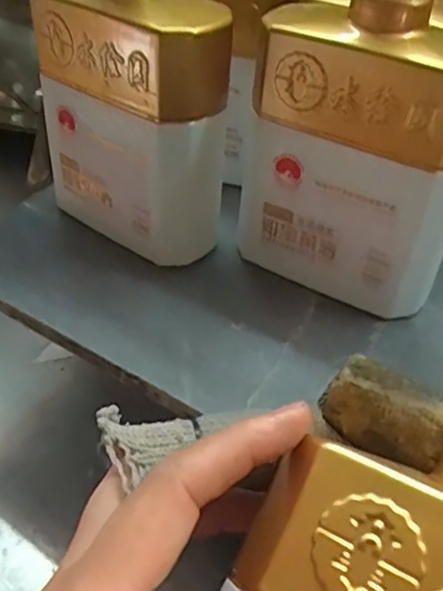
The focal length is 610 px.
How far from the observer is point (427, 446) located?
190 mm

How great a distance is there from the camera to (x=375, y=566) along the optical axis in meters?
0.15

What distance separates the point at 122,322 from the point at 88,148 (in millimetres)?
99

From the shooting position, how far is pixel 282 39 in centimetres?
27.4

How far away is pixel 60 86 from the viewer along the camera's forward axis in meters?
0.32

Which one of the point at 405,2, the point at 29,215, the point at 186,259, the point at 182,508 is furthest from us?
the point at 29,215

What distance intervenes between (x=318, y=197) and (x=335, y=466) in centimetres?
17.5

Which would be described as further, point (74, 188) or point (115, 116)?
point (74, 188)

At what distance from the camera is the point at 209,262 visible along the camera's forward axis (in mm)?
362

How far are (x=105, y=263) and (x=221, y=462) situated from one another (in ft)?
0.72

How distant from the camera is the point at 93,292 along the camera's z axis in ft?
1.15

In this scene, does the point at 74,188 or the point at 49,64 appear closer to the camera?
the point at 49,64

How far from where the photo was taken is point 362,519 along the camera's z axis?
0.16 m

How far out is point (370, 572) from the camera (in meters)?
0.15

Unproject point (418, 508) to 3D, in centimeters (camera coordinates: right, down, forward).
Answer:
(4.9, 5.3, 15.4)

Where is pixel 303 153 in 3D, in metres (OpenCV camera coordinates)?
(0.040, -0.070, 0.300)

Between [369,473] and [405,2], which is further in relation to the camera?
[405,2]

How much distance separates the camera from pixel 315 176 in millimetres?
304

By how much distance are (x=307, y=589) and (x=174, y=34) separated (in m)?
0.22

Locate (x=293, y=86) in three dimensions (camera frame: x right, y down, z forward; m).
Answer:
(0.033, -0.097, 0.281)

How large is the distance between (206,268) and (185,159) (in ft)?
0.26

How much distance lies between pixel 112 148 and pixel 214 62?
74mm

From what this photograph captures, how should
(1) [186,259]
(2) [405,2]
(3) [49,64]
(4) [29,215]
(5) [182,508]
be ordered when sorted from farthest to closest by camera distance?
(4) [29,215] → (1) [186,259] → (3) [49,64] → (2) [405,2] → (5) [182,508]
